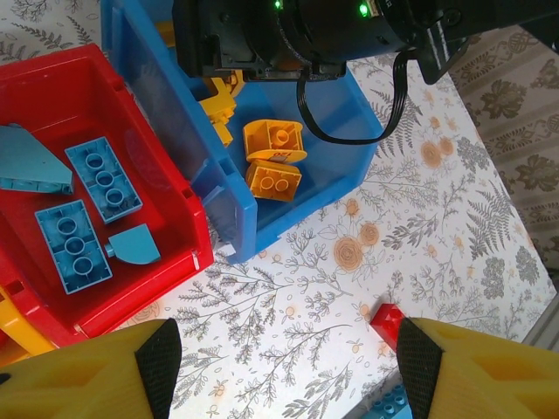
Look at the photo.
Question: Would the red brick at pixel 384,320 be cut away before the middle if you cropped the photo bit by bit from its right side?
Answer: yes

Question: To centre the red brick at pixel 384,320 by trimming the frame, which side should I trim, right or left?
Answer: left

